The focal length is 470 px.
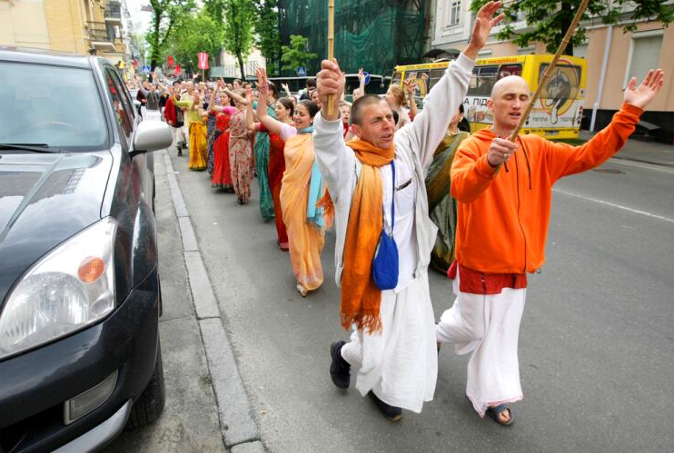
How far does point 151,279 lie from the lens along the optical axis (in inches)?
80.5

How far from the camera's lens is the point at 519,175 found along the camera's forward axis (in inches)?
88.2

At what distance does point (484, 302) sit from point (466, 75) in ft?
3.63

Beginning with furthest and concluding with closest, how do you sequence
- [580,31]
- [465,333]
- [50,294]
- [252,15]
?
[252,15]
[580,31]
[465,333]
[50,294]

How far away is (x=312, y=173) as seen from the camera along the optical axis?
4.31 meters

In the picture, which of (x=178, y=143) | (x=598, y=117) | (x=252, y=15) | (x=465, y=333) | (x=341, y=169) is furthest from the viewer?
(x=252, y=15)

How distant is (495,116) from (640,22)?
1798cm

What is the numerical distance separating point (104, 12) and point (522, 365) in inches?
2373

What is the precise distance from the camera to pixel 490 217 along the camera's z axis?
88.7 inches

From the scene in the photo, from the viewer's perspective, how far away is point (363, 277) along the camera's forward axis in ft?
7.18

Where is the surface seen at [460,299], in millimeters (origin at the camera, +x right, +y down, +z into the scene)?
(654, 386, 2485)

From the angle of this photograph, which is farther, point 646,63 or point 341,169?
point 646,63

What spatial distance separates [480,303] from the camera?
2.36m

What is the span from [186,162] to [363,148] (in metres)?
10.0

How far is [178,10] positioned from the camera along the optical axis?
36534 mm

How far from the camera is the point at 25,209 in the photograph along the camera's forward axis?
1.82 metres

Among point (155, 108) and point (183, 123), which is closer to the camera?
point (183, 123)

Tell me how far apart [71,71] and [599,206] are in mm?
7286

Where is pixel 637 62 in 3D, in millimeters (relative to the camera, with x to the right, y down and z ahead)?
(10824, -5930, 16874)

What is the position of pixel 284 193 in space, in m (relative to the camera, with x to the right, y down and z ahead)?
(-0.48, -0.30, 4.33)

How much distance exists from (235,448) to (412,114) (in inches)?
151

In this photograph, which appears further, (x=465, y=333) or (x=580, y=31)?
(x=580, y=31)

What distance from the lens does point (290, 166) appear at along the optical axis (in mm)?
4324
